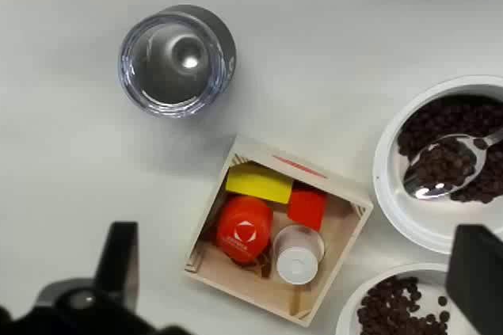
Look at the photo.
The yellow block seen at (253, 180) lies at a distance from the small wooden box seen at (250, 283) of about 4 inches.
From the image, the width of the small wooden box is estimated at 5 inches.
